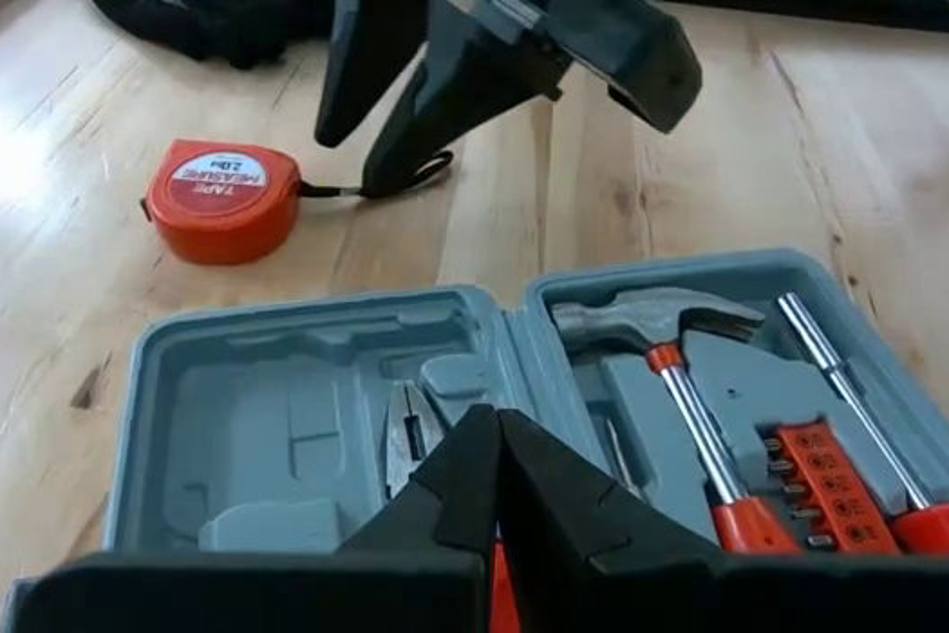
**Question:** In this photo, with respect to the red grip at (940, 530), does the red-and-white label appear left or right?
**Answer:** left

**Question:** To get the red-and-white label onto the red grip, is the required image direction down or up?
**Answer:** down

**Question:** Suppose the red grip doesn't move. Would the red-and-white label have to travel farther from the camera or closer to the camera to reach it?
**Answer:** closer

